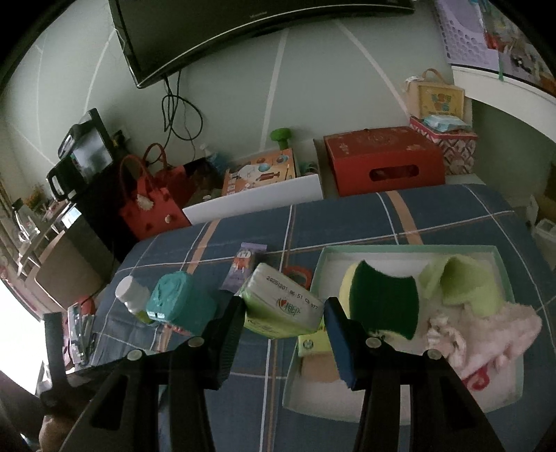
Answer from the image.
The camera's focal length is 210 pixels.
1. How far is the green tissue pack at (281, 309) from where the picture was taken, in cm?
10.6 centimetres
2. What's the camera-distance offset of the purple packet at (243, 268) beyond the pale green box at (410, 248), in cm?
8.2 centimetres
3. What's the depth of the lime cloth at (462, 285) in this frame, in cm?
19.5 centimetres
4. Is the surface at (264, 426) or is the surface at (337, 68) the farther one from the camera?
the surface at (337, 68)
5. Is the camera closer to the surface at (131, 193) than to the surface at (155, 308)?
no
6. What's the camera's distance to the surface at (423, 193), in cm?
38.3 centimetres
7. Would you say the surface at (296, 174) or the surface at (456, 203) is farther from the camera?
the surface at (296, 174)
